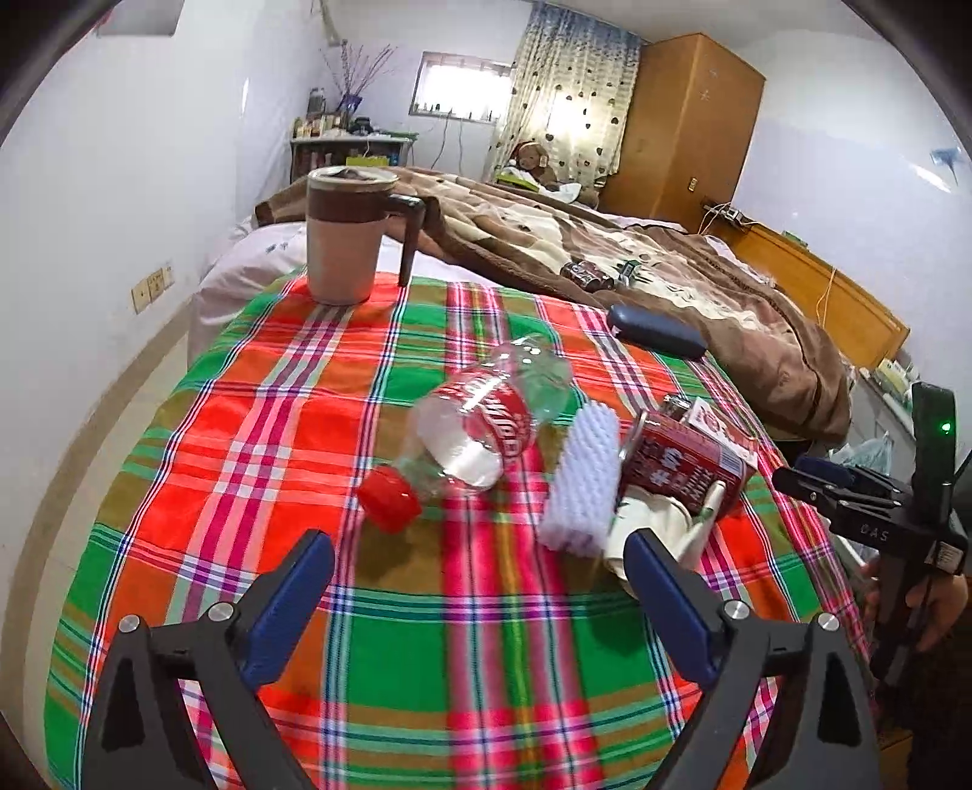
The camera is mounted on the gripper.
[request] Suppose a person claims the brown-lidded mug is closer to the lens than the red cap near (386, 494). Is that person wrong or right?
[reply] wrong
[request] If a function returns true when its first argument is nearer the camera, does `check(the brown-lidded mug, the red cap near (386, 494))` return true?
[reply] no
[request] If y grows downward from the top of the photo, does the brown-lidded mug have a bigger y than the red cap near (386, 494)?
[reply] no
